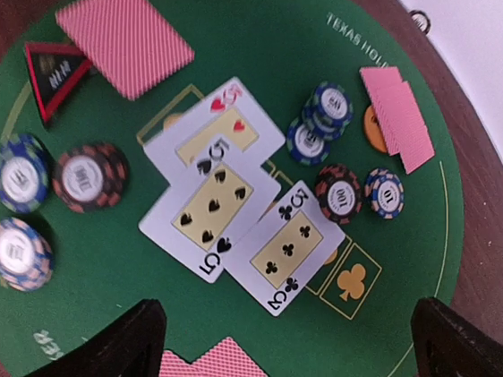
To move the view from the card @ (293, 240) over to the orange disc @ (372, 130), should the frame pan right or left?
Right.
Putting the card @ (293, 240) into the spot the orange disc currently occupies means moving it which way in the image, right or left?
Right.
